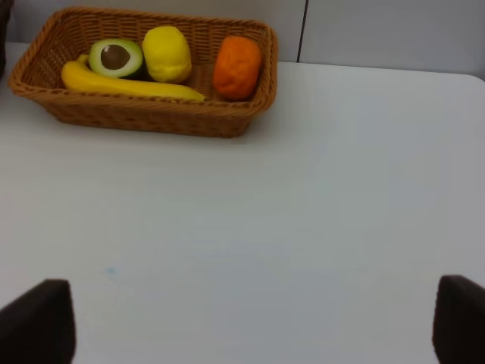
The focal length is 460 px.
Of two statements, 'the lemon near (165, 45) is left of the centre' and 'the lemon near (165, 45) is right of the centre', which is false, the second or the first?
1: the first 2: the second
2
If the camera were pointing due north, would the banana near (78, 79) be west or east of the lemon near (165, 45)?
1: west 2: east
1
